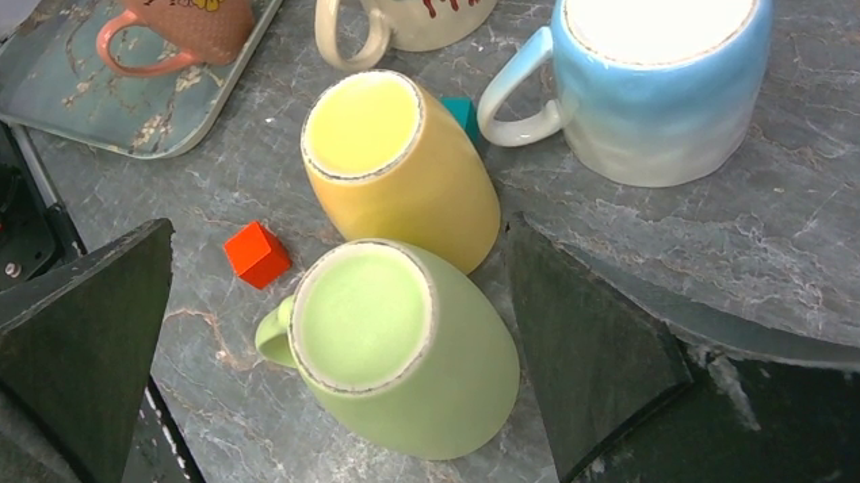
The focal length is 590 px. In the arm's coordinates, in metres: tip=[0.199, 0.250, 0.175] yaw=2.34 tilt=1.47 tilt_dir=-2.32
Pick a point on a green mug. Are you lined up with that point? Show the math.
Green mug: pixel (388, 332)
Where the gripper would land if lowered vertically: (411, 308)
Offset right in the image: about -0.008 m
Offset up in the image: about -0.007 m
Image right, in the arm's axes = (cos(yaw), sin(yaw)) = (cos(2.34), sin(2.34)) = (-0.696, 0.718)
Image up, in the arm's axes = (-sin(yaw), cos(yaw)) = (-0.718, -0.696)
Move = offset right * image right + offset up * image up = -0.008 * (-0.696, 0.718) + (-0.007) * (-0.718, -0.696) = (0.011, -0.001) m
Goal = tip + move = (0.199, 0.250) + (0.011, -0.001) = (0.210, 0.249) m
Distance to move = sqrt(0.011^2 + (-0.001)^2) = 0.011 m
Lined up (within 0.02 m)? 0.011 < 0.02, so yes
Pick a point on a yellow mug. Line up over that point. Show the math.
Yellow mug: pixel (396, 172)
Where the gripper would land if lowered vertically: (411, 308)
Offset right in the image: about -0.003 m
Offset up in the image: about 0.056 m
Image right, in the arm's axes = (cos(yaw), sin(yaw)) = (cos(2.34), sin(2.34)) = (-0.696, 0.718)
Image up, in the arm's axes = (-sin(yaw), cos(yaw)) = (-0.718, -0.696)
Move = offset right * image right + offset up * image up = -0.003 * (-0.696, 0.718) + 0.056 * (-0.718, -0.696) = (-0.038, -0.041) m
Goal = tip + move = (0.199, 0.250) + (-0.038, -0.041) = (0.161, 0.209) m
Distance to move = sqrt((-0.038)^2 + (-0.041)^2) = 0.056 m
Already lined up (within 0.02 m)? 0.056 >= 0.02, so no
